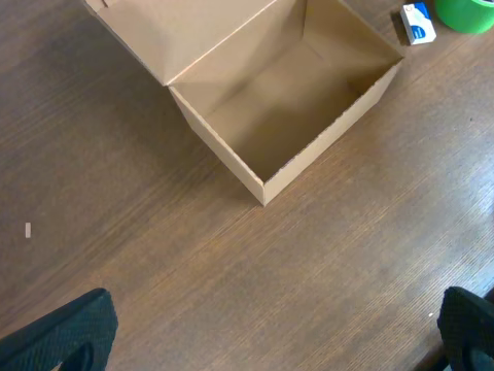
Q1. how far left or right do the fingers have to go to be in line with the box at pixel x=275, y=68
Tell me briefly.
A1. 9 mm to the left.

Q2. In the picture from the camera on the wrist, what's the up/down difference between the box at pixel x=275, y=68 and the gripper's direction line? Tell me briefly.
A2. 19 mm up in the tool frame.

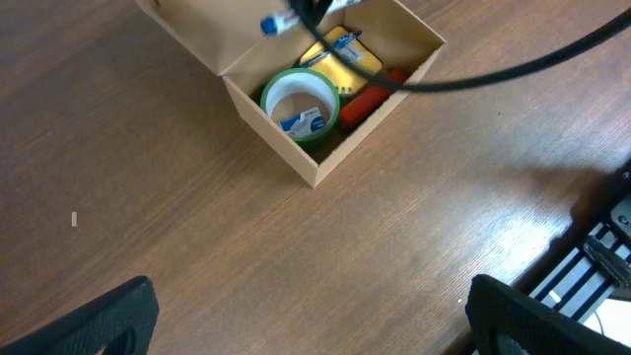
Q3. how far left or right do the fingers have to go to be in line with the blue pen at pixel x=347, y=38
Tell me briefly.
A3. 39 mm to the right.

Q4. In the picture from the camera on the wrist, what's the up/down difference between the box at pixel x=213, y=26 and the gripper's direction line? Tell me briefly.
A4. 68 mm up in the tool frame.

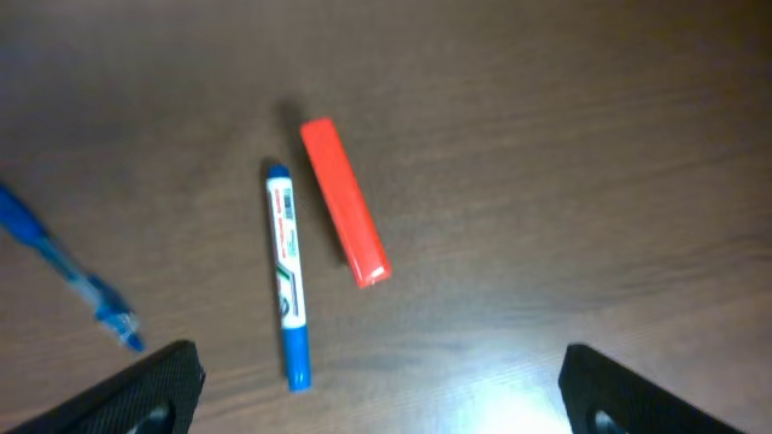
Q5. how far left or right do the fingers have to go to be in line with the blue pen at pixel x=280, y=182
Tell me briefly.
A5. 65 mm to the left.

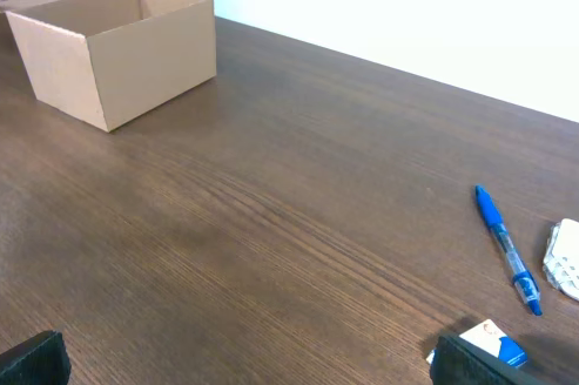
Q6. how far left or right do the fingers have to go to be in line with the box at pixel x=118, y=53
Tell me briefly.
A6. 139 mm to the left.

